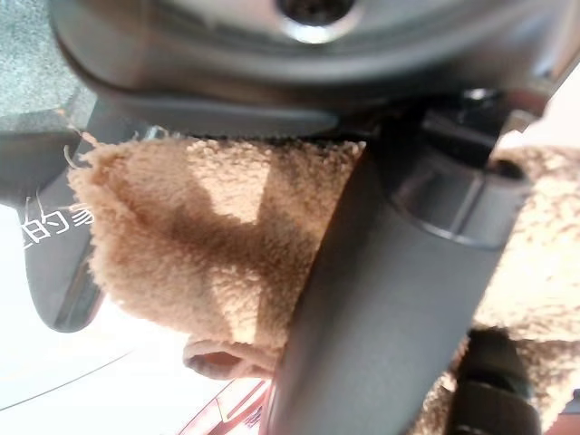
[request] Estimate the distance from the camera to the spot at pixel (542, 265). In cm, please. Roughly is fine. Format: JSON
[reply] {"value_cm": 7}
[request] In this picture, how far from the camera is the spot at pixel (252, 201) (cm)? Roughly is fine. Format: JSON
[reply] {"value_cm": 7}
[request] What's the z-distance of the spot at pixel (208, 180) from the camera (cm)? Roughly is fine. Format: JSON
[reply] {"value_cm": 7}
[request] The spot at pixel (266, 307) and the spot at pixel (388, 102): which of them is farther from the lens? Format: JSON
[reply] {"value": "spot at pixel (266, 307)"}
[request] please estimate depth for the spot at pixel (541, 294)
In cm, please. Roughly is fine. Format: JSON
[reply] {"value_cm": 7}
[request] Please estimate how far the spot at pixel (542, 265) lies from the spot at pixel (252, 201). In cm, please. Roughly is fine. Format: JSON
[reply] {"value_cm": 7}
